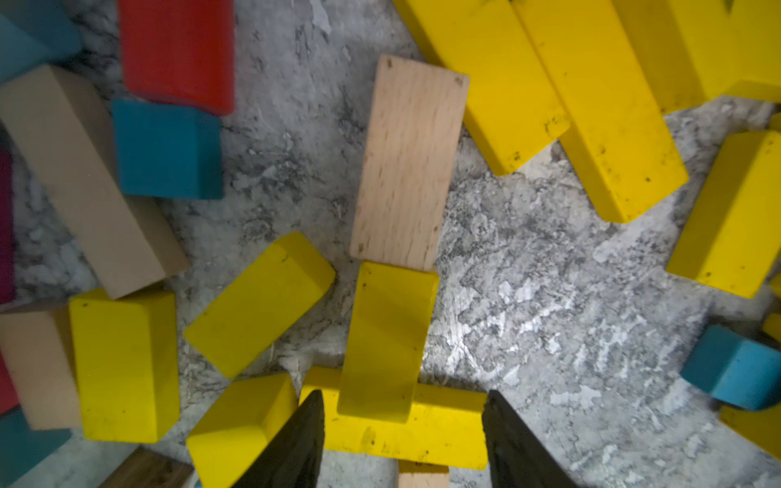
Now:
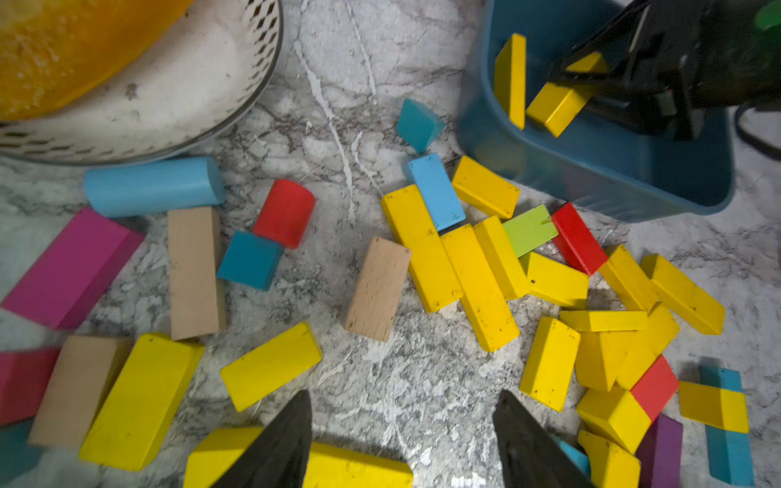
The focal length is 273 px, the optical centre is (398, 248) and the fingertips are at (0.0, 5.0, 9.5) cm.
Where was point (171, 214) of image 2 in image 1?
[2, 101]
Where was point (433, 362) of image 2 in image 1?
[512, 255]
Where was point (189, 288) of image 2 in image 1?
[93, 222]
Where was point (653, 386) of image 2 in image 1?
out of view
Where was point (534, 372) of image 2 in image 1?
[708, 244]
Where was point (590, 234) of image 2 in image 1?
out of view
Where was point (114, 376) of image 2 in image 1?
[71, 352]
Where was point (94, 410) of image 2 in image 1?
[75, 391]
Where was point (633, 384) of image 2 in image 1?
out of view
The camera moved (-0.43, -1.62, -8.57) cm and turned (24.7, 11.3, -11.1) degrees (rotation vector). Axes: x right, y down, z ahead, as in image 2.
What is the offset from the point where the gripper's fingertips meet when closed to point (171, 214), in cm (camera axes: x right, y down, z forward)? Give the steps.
Match in image 1: (2, 101)
Lens distortion: small
Corrected for the turn = (2, 101) rotated by (-24.7, -11.3, 11.1) degrees = (-68, 123)
Disparity in x = -68 - 171 = -239 px
Pixels from centre = -68 - 398 = -466 px
Depth = (focal length * move right - pixels from centre * move ahead) / disparity = (273 * (-0.43) - (-466) * (-8.57)) / (-239) = (-117.39 - 3993.62) / (-239) = -4111.01 / (-239) = 17.2 cm
Right of the camera: about -14.4 cm
Down from the camera: about -2.0 cm
Offset = (right, down, depth) - fingertips = (-14.4, -2.0, 17.2) - (0.0, 5.0, 9.5) = (-14.4, -7.0, 7.7) cm
Between the fingers? no
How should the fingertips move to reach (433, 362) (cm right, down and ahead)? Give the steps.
Match in image 1: (512, 255)
Lens distortion: small, but non-square pixels can throw off triangulation
Depth by eye: about 20.2 cm
Right of the camera: about 2.5 cm
Down from the camera: about 7.9 cm
Offset = (right, down, depth) - fingertips = (2.5, 7.9, 20.2) - (0.0, 5.0, 9.5) = (2.5, 2.9, 10.7) cm
Between the fingers? no
